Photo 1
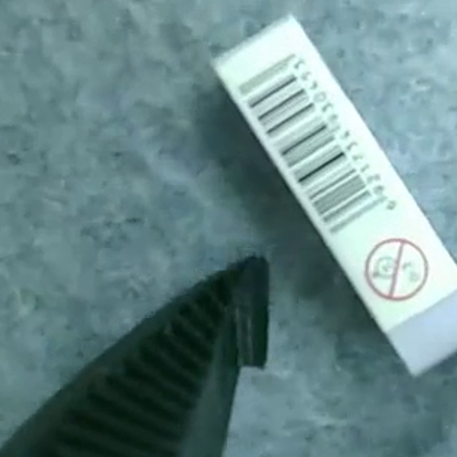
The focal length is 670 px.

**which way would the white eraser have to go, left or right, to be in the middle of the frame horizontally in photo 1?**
Left.

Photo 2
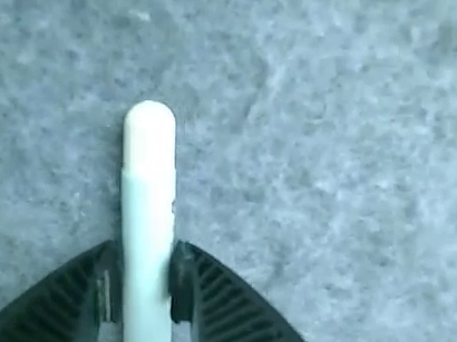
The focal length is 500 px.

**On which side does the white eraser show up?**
Left.

